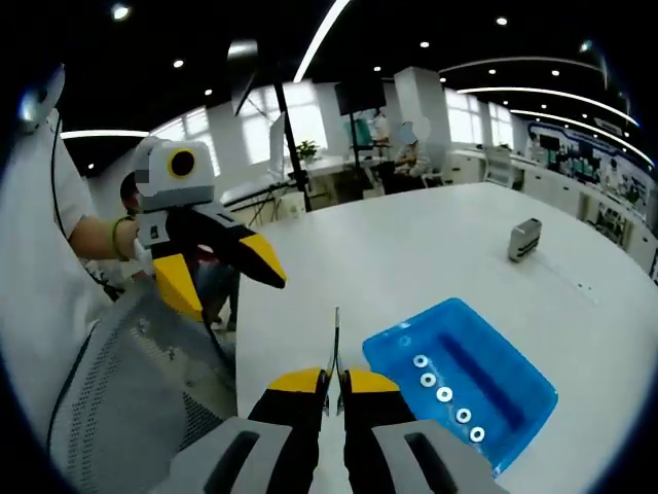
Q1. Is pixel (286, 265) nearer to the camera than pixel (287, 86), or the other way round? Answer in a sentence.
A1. Weighing pixel (287, 86) against pixel (286, 265) for camera distance, the nearer is pixel (286, 265).

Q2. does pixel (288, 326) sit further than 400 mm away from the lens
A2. no

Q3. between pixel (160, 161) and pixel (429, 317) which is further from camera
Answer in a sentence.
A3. Out of pixel (160, 161) and pixel (429, 317), the one further from the camera is pixel (429, 317).

